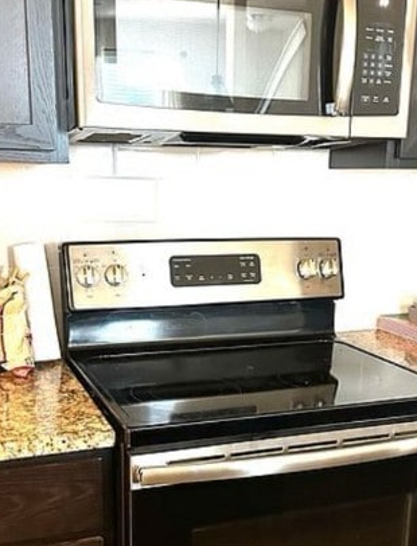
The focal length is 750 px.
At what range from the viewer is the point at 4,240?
181 cm

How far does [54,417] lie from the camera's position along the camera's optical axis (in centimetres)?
139

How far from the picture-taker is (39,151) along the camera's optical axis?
1535 millimetres

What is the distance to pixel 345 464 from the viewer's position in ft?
4.61

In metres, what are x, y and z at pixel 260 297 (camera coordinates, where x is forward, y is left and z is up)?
(1.90, -0.13, -0.06)

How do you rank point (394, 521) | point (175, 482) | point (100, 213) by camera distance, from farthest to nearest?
point (100, 213), point (394, 521), point (175, 482)

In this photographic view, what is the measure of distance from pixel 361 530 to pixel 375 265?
0.91 meters

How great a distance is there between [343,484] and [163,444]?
39 centimetres

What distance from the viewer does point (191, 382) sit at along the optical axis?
162cm

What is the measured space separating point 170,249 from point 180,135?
0.31 metres

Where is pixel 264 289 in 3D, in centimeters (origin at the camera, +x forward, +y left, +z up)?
(190, -14, -4)

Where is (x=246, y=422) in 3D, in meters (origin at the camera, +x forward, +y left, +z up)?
(1.36, -0.07, -0.28)

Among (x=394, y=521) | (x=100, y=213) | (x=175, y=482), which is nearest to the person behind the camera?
(x=175, y=482)

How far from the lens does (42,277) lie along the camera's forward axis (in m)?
1.71

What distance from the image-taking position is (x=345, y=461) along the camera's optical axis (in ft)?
4.59

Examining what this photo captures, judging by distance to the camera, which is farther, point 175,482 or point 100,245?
point 100,245

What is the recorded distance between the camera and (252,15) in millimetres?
1575

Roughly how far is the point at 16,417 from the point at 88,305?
0.41m

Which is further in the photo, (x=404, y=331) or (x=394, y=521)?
(x=404, y=331)

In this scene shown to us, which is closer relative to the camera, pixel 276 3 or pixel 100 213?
pixel 276 3

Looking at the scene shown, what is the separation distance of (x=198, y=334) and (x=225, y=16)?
0.73 metres

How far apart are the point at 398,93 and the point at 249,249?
0.50 meters

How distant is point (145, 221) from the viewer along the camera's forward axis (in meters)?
1.93
